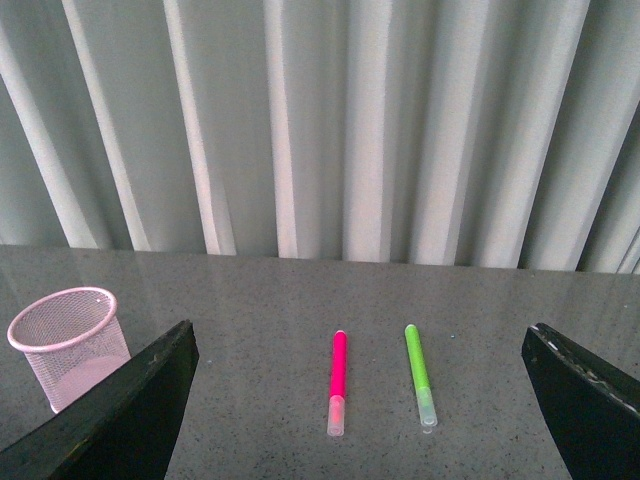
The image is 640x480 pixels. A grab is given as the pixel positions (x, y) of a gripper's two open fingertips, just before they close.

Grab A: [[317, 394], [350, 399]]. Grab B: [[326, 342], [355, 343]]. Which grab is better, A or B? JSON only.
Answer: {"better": "B", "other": "off_balance"}

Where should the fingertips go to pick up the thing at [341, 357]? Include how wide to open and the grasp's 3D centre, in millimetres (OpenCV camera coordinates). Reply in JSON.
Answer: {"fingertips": [[323, 366], [355, 369]], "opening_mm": 36, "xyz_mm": [22, 138, 446]}

